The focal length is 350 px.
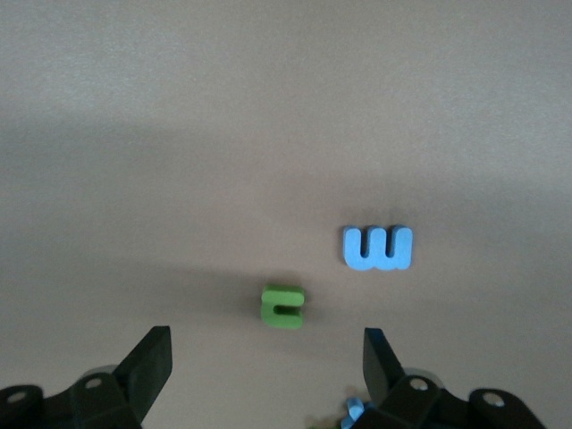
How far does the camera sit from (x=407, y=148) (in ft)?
0.60

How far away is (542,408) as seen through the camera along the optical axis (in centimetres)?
21.8

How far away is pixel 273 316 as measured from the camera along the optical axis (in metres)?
0.20

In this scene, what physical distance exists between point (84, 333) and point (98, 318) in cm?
1.4

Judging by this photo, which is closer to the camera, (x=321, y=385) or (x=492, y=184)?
(x=492, y=184)

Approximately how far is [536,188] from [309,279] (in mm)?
133

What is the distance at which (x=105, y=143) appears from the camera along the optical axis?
0.18 meters

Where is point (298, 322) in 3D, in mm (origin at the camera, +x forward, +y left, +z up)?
(199, -6, -60)

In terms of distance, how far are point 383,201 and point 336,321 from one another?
76 millimetres

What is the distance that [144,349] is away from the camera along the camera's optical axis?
12.9 centimetres

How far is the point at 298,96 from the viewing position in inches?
6.93

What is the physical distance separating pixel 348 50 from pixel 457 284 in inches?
5.60

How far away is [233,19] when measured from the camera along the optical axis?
0.551 feet

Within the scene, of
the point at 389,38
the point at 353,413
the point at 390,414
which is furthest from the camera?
the point at 353,413

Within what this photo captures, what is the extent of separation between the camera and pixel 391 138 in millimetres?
180

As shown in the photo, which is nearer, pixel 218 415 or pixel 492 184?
pixel 492 184

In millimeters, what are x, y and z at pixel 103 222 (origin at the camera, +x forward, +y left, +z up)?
(192, 104, -2)

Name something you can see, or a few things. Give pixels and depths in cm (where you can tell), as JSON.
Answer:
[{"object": "blue letter", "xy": [356, 413]}, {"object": "small green letter", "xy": [282, 306], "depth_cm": 20.4}]
